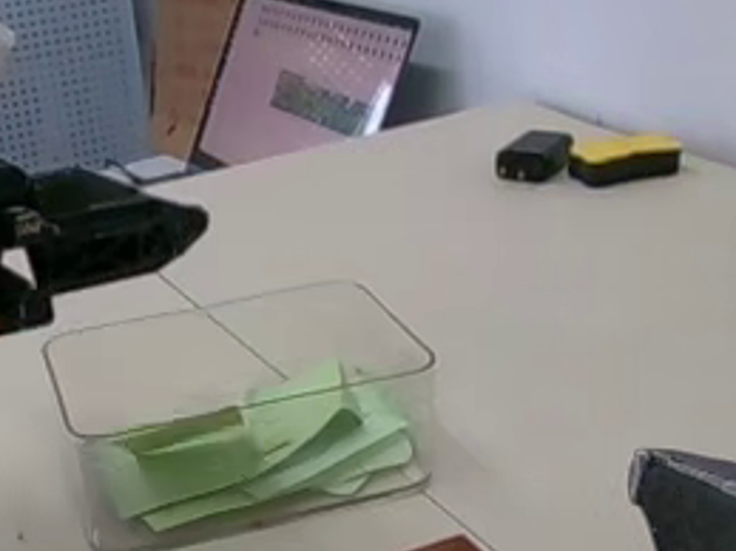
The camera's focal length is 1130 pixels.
**Question:** Which has the larger depth value, the surface at (461, 435) or the surface at (186, 208)?
1: the surface at (186, 208)
2: the surface at (461, 435)
**Answer:** 2

**Question:** I want to know how far the surface at (305, 160) is from the camera.
1: 919 mm
2: 1722 mm
**Answer:** 1

**Question:** Depth estimate for the surface at (231, 330), please.
1: 290 mm
2: 817 mm
3: 579 mm
4: 410 mm
**Answer:** 3

